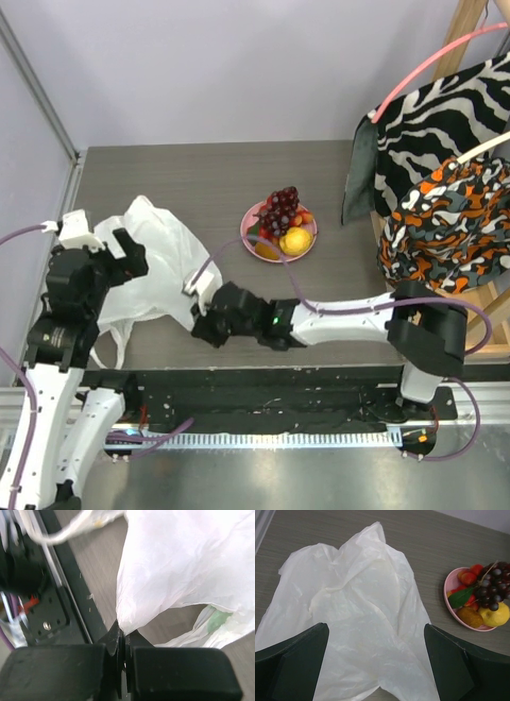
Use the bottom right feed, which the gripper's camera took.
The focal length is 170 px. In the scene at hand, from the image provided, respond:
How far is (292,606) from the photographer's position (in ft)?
0.995

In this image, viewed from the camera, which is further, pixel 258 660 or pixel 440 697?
pixel 440 697

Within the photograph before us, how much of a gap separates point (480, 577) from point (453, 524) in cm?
28.2

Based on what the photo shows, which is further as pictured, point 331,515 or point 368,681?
point 331,515

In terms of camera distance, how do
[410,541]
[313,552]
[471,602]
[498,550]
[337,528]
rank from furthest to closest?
[498,550]
[410,541]
[337,528]
[471,602]
[313,552]

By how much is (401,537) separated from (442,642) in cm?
47.7

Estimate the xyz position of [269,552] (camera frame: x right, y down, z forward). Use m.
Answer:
(-0.271, -0.127, 0.396)

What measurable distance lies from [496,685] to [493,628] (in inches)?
18.73

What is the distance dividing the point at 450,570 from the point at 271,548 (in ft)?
1.649

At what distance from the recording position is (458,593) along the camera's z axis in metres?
0.446

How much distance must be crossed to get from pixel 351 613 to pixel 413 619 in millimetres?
126

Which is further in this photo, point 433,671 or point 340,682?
point 340,682

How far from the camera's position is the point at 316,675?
12.1 cm

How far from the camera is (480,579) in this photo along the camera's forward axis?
0.442 metres

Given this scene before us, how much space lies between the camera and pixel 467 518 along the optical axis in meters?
0.634

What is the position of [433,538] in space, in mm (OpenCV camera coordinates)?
(169, -224, 560)

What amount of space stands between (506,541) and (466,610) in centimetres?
44.0

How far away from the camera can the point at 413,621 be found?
34.2cm

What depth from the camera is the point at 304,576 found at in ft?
1.053

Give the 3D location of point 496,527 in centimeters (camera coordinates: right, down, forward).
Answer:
(44.5, -30.8, 65.9)

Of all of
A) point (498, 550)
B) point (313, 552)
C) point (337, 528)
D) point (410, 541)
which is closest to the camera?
point (313, 552)

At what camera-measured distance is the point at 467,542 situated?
599mm

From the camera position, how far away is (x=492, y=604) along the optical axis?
0.402 m
